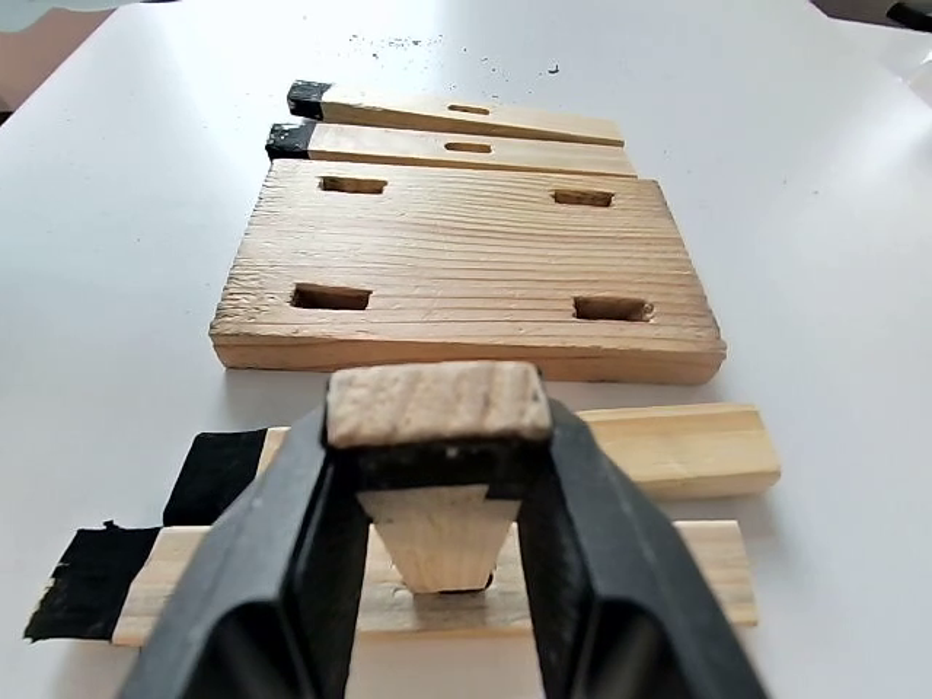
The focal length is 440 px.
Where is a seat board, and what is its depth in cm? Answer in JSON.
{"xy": [468, 278], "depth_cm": 20.3}
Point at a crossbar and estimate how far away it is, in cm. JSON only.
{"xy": [434, 405], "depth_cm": 6.9}
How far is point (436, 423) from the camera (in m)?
0.067
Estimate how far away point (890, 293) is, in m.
0.247
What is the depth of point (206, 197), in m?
0.254
